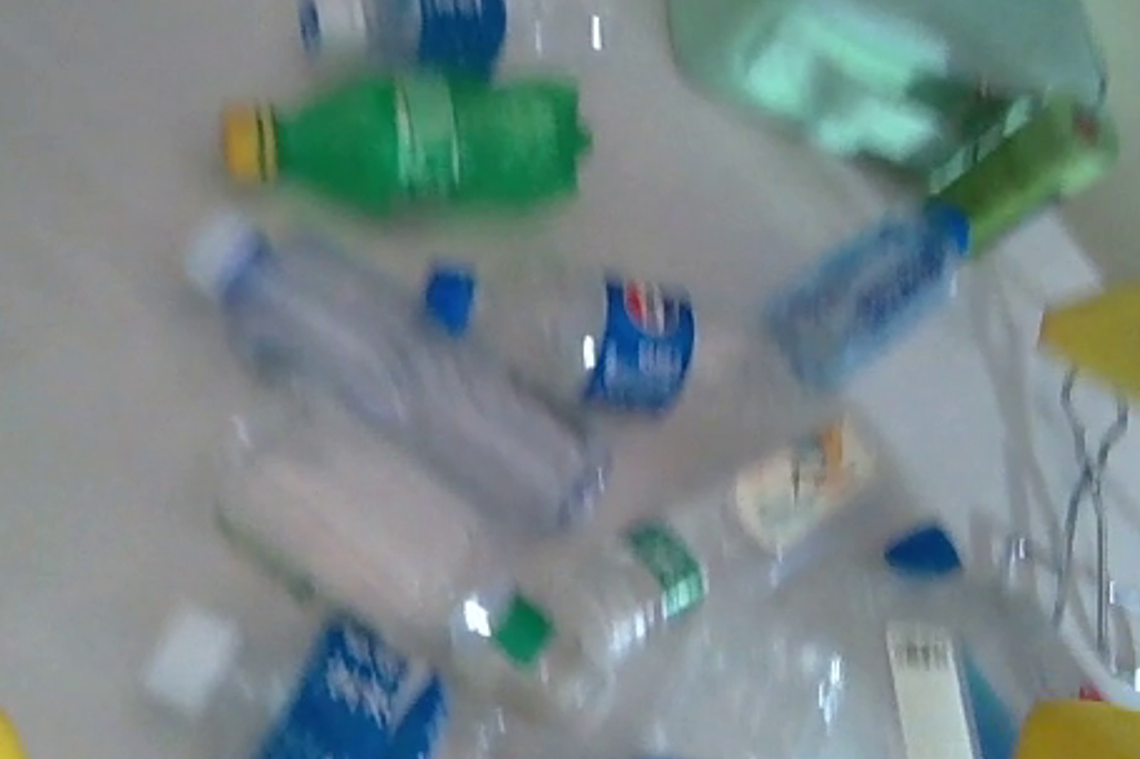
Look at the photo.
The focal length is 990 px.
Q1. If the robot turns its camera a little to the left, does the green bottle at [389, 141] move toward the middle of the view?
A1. yes

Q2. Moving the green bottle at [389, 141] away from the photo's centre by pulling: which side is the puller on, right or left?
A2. left

